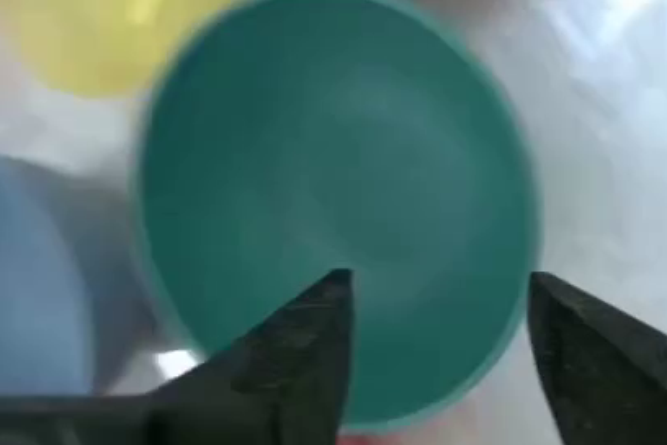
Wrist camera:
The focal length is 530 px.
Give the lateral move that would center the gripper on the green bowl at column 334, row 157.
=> 3.7 cm left
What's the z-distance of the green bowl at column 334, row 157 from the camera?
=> 25.1 cm
